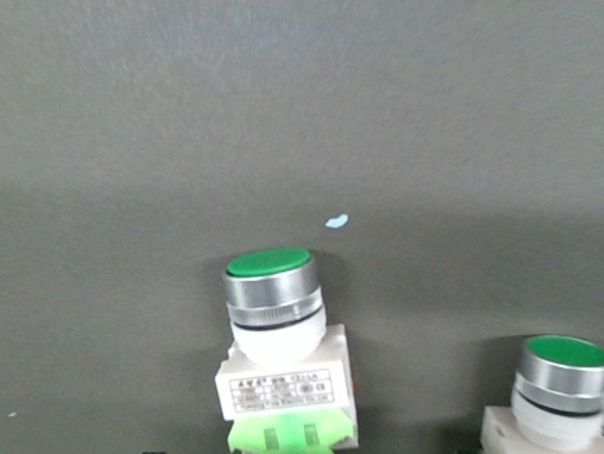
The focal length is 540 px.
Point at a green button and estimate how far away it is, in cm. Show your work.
Pixel: (276, 260)
Edge pixels: (226, 268), (310, 256)
Apparent size = √((310 − 226)² + (268 − 256)²) = 85 px
Physical size ≈ 2.5 cm
Distance from the camera = focal length × physical size / apparent size = 540 × 2.5 / 85 = 15.9 cm
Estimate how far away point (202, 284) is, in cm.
17.5
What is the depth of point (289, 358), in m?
0.155
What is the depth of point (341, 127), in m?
0.159
